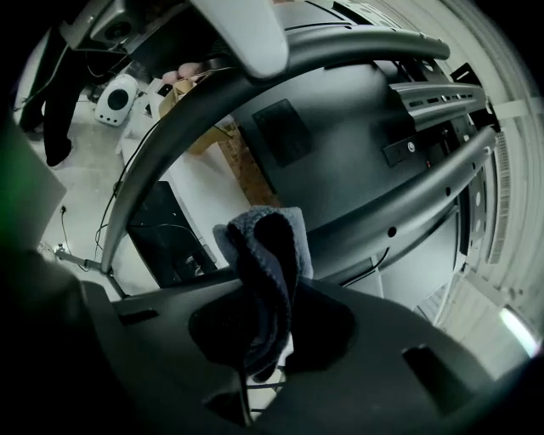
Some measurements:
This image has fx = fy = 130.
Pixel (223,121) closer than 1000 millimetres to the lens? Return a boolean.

True

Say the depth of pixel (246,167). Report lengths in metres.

1.108

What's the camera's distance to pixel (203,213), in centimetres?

58.6

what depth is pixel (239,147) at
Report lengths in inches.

42.4

